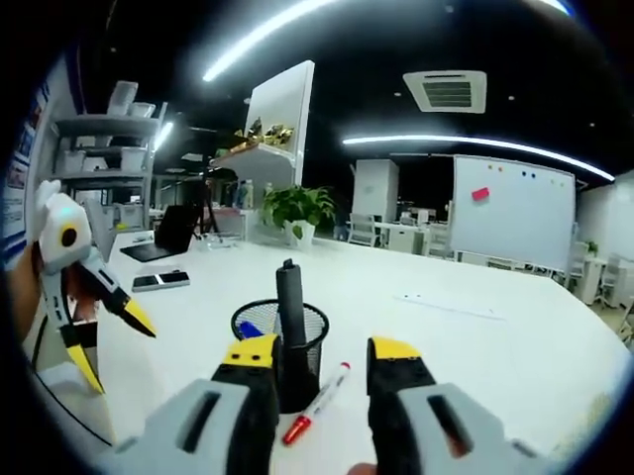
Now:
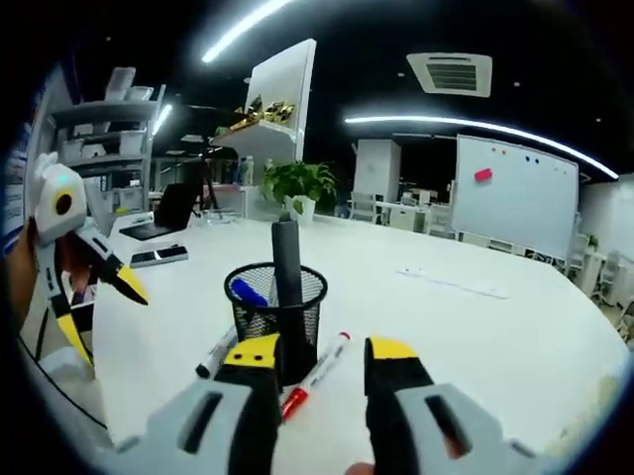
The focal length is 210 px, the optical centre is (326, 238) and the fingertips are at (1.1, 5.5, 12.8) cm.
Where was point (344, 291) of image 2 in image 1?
[344, 319]
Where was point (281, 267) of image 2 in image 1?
[285, 310]
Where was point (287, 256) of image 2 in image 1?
[291, 301]
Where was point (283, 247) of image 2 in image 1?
[288, 293]
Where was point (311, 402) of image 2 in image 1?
[315, 428]
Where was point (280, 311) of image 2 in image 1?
[285, 350]
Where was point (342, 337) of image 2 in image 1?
[343, 368]
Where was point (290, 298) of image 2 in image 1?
[294, 338]
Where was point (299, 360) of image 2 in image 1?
[303, 391]
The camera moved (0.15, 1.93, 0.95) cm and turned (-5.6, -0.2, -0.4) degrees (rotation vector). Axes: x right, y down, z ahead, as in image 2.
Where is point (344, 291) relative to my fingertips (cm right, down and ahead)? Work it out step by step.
Match in image 1: (344, 319)
Lens distortion: small
With the camera's turn undone = (344, 319) rotated by (5.6, 0.2, 0.4) degrees = (344, 296)
Parallax in y = 296 - 291 = 5 px, too small to triangulate
Depth by eye: about 36.8 cm
Right of the camera: about 3.3 cm
Down from the camera: about 9.6 cm
From the fingertips = (right, down, depth) - fingertips = (3.3, 9.6, 36.8) - (1.1, 5.5, 12.8) = (2.2, 4.1, 24.0) cm
Would the fingertips close on that exact spot? no
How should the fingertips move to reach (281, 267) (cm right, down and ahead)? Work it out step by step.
Match in image 1: (285, 310)
Lens distortion: too large to triangulate
Depth by eye: about 14.9 cm
Right of the camera = (x - centre x) * depth / focal length = (281 - 326) * 14.9 / 210 = -3.2 cm
Down from the camera = (y - centre y) * depth / focal length = (267 - 238) * 14.9 / 210 = 2.1 cm
From the fingertips = (right, down, depth) - fingertips = (-3.2, 2.1, 14.9) - (1.1, 5.5, 12.8) = (-4.3, -3.4, 2.1) cm
Would the fingertips close on that exact spot? no
